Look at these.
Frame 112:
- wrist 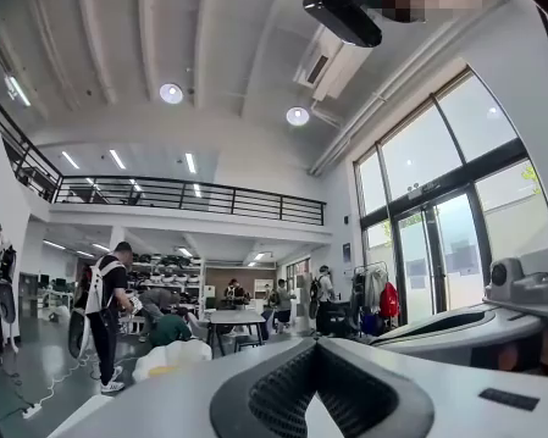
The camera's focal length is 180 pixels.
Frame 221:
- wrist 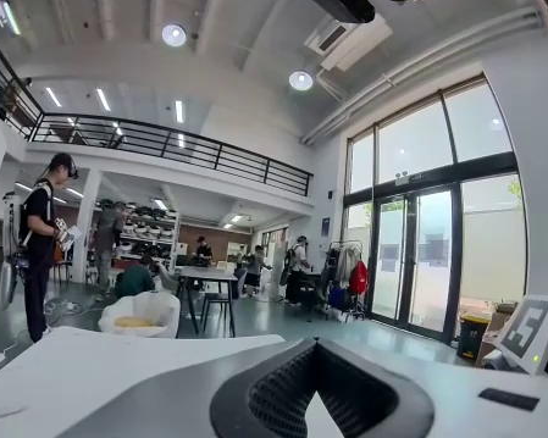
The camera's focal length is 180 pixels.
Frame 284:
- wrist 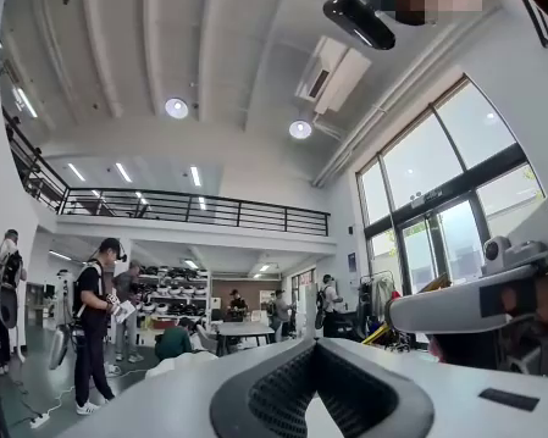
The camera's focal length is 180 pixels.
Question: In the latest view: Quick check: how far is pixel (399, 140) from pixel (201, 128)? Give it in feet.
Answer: Close to 17.7 ft.

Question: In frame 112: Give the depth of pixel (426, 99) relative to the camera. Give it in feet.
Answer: Approximately 8.3 ft.

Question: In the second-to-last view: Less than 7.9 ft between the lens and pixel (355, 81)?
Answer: no

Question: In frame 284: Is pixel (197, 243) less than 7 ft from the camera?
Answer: no

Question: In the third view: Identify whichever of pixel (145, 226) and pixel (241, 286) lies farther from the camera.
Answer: Looks like pixel (241, 286).

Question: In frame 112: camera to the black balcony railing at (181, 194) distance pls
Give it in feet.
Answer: I'd estimate 14.8 ft.

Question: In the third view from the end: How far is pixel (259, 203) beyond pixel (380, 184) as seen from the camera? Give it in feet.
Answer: 4.0 ft.

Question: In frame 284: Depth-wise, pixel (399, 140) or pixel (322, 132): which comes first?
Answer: pixel (399, 140)

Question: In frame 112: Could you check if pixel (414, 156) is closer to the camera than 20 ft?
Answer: yes

